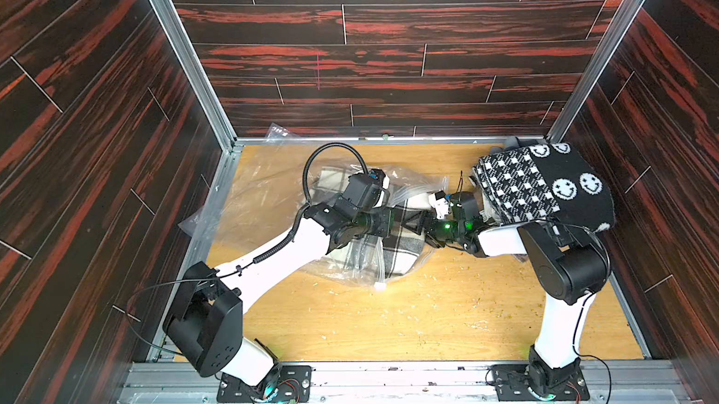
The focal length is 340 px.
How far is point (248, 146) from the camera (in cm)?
123.0
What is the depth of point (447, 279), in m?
0.912
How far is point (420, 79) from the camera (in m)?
1.046
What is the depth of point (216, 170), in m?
1.204
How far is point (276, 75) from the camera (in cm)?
103.6
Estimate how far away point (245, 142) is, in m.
1.256
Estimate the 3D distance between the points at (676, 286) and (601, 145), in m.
0.430
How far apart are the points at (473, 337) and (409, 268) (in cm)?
22.2
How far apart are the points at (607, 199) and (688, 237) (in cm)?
21.9
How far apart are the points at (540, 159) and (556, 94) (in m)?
0.279
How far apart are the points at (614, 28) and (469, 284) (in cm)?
78.5
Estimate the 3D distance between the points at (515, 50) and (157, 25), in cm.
96.8
